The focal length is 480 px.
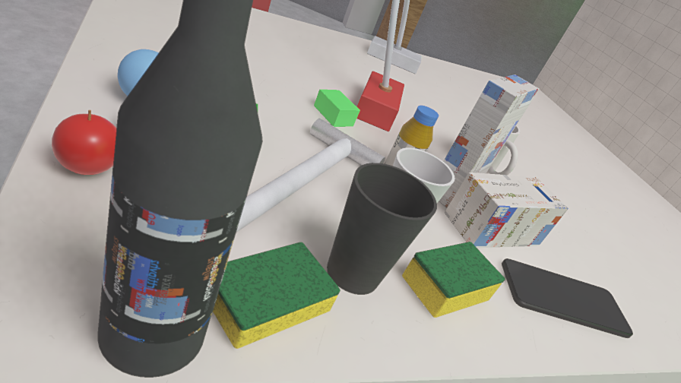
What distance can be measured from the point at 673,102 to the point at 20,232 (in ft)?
3.775

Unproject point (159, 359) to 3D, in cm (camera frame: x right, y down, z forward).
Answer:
(-12.2, 11.4, 32.4)

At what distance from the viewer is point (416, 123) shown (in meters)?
0.614

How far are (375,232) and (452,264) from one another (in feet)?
0.417

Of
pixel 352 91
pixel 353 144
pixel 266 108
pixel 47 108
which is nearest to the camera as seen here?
pixel 47 108

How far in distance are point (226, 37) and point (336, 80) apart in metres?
0.675

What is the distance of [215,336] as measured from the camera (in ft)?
1.236

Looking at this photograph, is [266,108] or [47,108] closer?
[47,108]

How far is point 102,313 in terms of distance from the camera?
316 millimetres

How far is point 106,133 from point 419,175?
0.338 metres

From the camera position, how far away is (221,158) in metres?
0.238

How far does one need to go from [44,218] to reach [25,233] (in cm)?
2.2

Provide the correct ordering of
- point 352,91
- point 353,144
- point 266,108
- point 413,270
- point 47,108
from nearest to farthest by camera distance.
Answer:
point 413,270, point 47,108, point 353,144, point 266,108, point 352,91

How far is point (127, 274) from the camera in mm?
278

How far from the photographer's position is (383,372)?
40.4 cm

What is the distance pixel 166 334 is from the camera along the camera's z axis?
30.9 centimetres

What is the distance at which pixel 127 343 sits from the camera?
1.021 feet

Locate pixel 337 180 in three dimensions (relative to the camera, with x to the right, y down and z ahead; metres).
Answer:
(-0.003, -0.014, 0.616)

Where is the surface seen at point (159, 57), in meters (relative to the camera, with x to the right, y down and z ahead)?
(-0.086, -0.064, 0.228)

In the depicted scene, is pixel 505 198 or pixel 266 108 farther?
pixel 266 108

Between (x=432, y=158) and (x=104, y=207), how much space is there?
350 millimetres

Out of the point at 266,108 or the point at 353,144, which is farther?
the point at 266,108

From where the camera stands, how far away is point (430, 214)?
16.30 inches
